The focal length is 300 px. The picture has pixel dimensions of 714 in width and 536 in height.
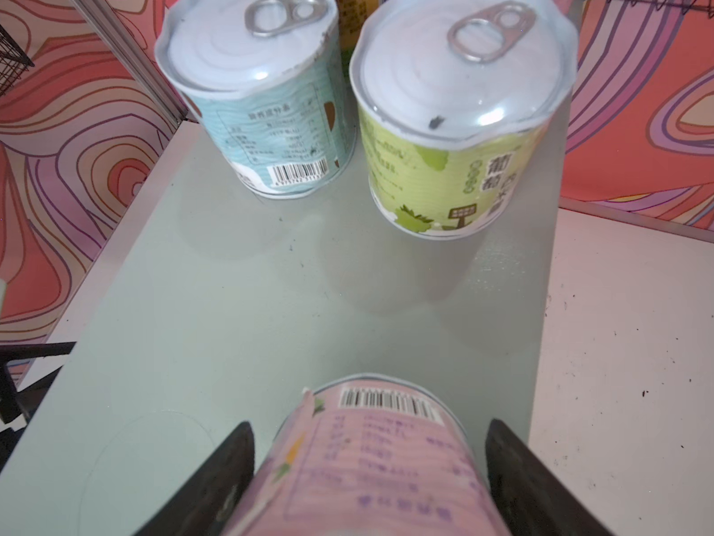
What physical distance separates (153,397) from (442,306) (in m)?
0.138

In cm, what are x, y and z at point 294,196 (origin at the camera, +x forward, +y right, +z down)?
(16.5, -3.4, -3.7)

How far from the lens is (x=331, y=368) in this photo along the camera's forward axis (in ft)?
0.440

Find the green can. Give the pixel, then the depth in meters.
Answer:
(455,139), 0.092 meters

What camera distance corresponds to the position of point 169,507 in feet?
0.212

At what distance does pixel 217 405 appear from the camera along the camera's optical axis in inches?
5.33

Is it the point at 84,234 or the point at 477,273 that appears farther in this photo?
the point at 84,234

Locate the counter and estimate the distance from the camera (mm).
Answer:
[232,301], 151 mm

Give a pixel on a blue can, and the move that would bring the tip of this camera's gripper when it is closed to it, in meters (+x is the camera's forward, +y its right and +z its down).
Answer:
(268, 116), offset (0.026, -0.037, -0.107)

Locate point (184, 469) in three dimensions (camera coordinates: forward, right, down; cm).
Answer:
(12.8, -7.2, 7.9)

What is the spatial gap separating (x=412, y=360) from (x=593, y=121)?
48.2 cm

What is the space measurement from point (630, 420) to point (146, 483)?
0.550 m

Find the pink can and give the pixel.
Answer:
(371, 468)

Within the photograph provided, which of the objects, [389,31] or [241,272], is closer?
[389,31]

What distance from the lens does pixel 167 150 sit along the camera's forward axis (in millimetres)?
676

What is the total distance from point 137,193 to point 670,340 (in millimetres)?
1039

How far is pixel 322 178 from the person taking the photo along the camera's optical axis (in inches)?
6.34

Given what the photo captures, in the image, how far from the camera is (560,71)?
96 millimetres

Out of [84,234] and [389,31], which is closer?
[389,31]

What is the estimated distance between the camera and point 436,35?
108 millimetres

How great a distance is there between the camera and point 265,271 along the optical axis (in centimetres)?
15.4
